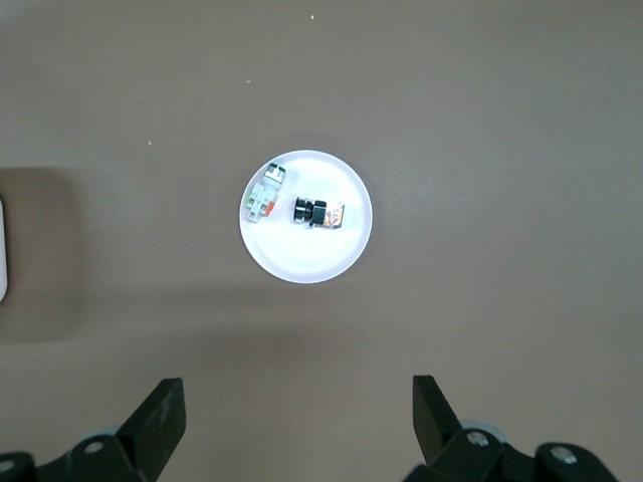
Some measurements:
- From the camera, how far is the plate seen at (297, 253)? No need to be exact.
- 55 centimetres
- how wide would u say the plate seen at (297, 253) is
No need to be exact.
- 18 centimetres
